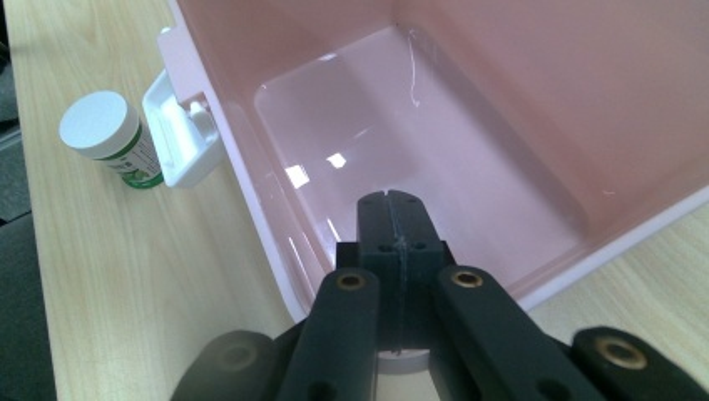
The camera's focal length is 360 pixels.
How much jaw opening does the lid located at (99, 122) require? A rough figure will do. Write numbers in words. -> four centimetres
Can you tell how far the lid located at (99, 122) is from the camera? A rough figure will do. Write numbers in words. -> twenty-one centimetres
